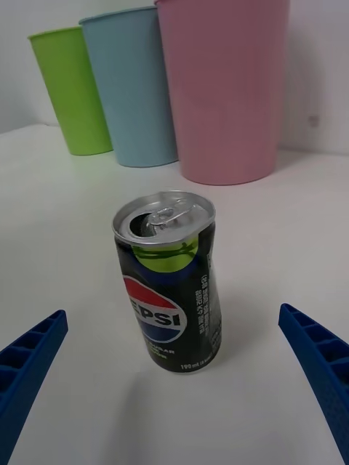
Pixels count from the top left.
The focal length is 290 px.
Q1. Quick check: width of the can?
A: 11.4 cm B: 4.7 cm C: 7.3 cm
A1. B: 4.7 cm

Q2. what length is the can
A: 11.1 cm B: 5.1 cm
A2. A: 11.1 cm

